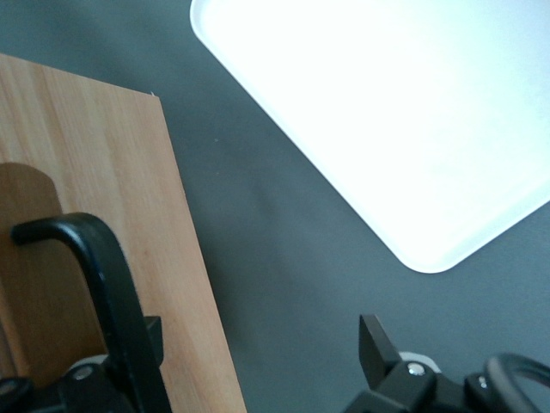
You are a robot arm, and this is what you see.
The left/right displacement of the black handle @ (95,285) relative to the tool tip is 4.7 cm left.
